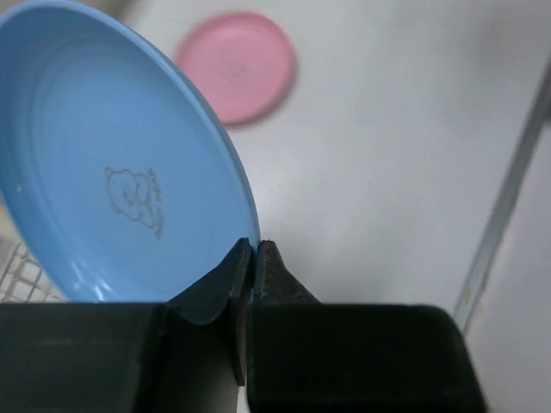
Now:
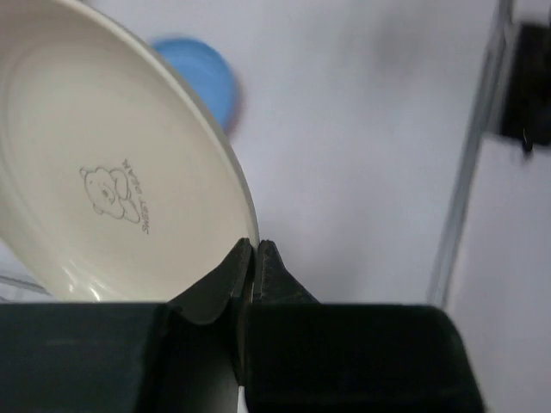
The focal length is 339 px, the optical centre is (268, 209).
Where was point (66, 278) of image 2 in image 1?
moved
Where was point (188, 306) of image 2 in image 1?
on the gripper
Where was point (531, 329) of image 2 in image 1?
out of view
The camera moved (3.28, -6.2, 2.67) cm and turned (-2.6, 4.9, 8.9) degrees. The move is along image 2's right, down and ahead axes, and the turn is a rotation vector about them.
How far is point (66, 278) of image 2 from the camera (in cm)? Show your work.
Same point in image 1: it moved, so can't triangulate
Estimated depth ≈ 21.9 cm
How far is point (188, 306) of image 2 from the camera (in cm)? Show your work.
Same point in image 1: it moves with the camera, so can't triangulate
Estimated depth ≈ 7.6 cm
